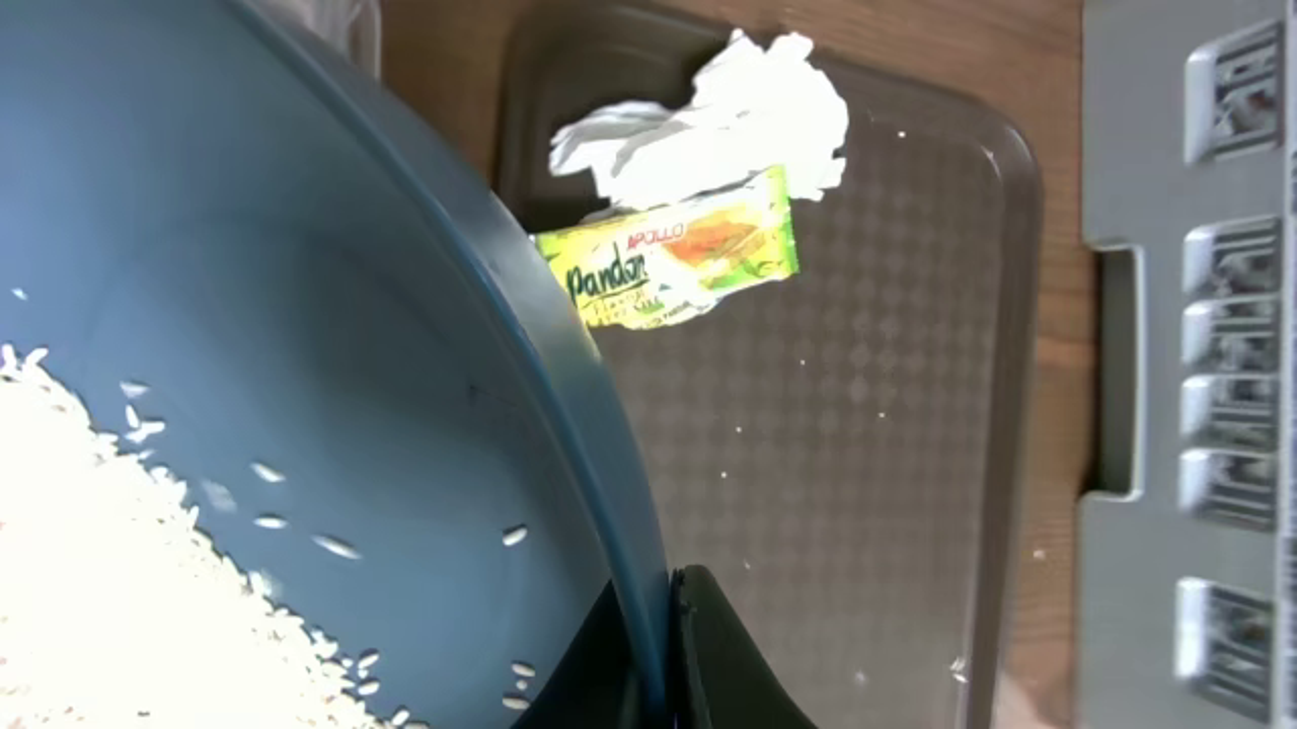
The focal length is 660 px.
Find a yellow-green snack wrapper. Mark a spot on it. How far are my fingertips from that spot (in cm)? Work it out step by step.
Where the fingertips would meet: pixel (646, 599), depth ≈ 9.5 cm
Yellow-green snack wrapper: pixel (645, 266), depth ≈ 29.3 cm
Ahead = object depth - fingertip depth = 29.3 - 9.5 = 19.8 cm
Right of the fingertips ≈ -0.3 cm
Down from the fingertips ≈ -7.8 cm
Total distance = sqrt(ahead^2 + right^2 + down^2) = sqrt(19.8^2 + (-0.3)^2 + (-7.8)^2) = 21.3 cm
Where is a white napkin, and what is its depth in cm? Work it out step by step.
Pixel: (763, 118)
Opposite edges: (561, 127), (845, 111)
Size in the image = sqrt((845 - 561)^2 + (127 - 111)^2) = 284 px
Real size ≈ 13.1 cm
Distance = focal length * real size / size in the image = 660 * 13.1 / 284 = 30.4 cm
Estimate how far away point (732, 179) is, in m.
0.293
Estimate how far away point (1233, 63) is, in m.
0.334
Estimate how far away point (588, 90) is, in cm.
29.5
